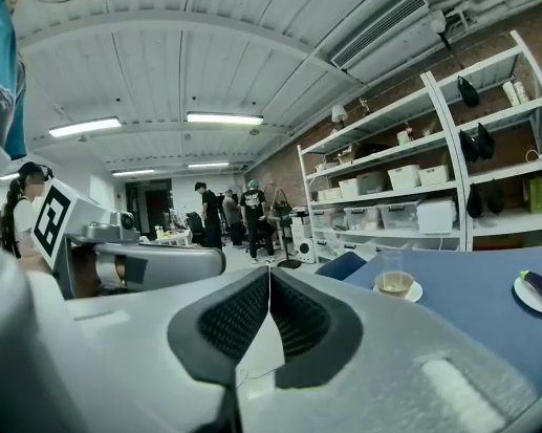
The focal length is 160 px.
### How far does the camera sit from the surface at [178, 64] (m)? Round it.
approximately 1.1 metres

### From the camera, how far is the surface at [224, 185] (m)? Round it.
approximately 5.0 metres

### closer to camera: the surface at [405, 132] or the surface at [328, 199]?
the surface at [405, 132]

